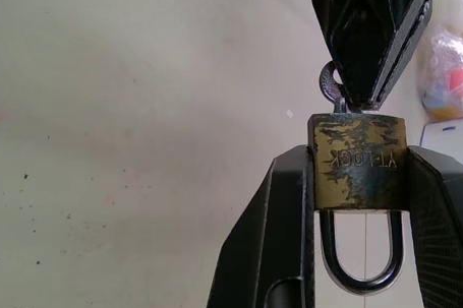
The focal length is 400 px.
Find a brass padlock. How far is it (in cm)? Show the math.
Position in the image: (358, 147)
Edges: (357, 113), (357, 209)
Apparent size = 209 - 113 = 96 px
Real size ≈ 2.3 cm
Distance from the camera = focal length · real size / apparent size = 400 · 2.3 / 96 = 9.6 cm
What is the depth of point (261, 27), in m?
0.24
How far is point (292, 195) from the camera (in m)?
0.08
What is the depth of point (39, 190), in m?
0.13
